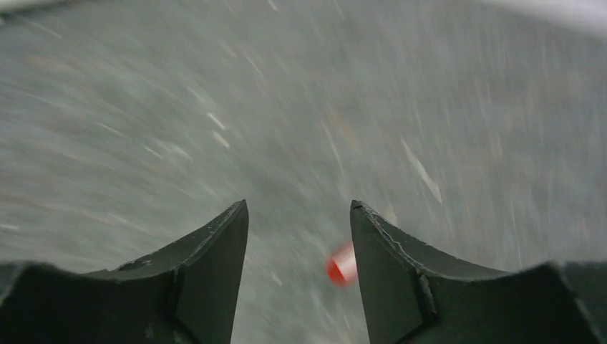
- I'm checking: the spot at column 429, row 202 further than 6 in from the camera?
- Yep.
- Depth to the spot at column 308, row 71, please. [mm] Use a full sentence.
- In this image, the depth of the spot at column 308, row 71 is roughly 374 mm.
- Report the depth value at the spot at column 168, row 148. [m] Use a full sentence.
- From the viewpoint of this photo, the spot at column 168, row 148 is 0.330 m away.
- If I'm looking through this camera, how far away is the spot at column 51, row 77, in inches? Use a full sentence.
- The range from the camera to the spot at column 51, row 77 is 14.2 in.
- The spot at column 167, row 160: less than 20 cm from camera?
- Nope.
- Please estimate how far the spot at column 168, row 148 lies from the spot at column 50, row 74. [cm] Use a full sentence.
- The real-world distance between the spot at column 168, row 148 and the spot at column 50, row 74 is approximately 18.2 cm.
